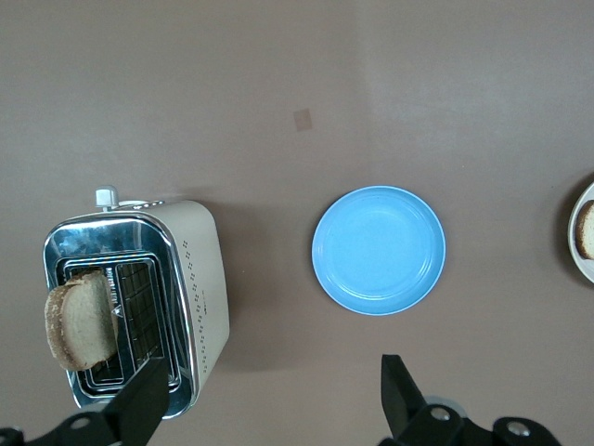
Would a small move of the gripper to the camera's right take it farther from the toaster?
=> Yes.
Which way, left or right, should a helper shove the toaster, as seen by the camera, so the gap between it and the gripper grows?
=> Left.
